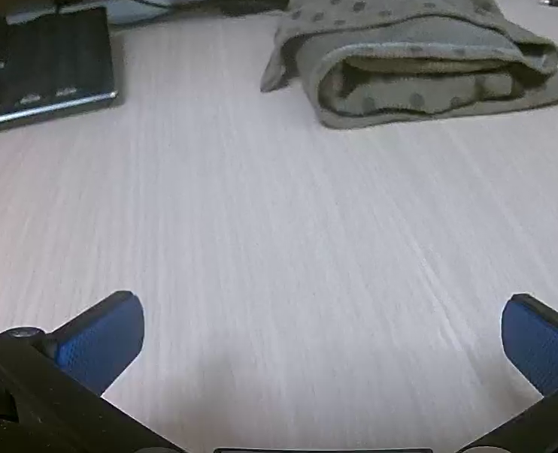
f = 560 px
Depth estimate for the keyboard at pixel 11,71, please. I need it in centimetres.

roughly 38.0 centimeters

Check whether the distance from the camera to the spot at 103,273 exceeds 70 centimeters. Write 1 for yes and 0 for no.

0

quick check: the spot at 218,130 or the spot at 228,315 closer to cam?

the spot at 228,315

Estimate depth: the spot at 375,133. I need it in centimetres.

roughly 35.1 centimeters

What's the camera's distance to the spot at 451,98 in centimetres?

roughly 35.2 centimeters

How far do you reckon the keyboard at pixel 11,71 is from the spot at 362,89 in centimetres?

roughly 26.0 centimeters

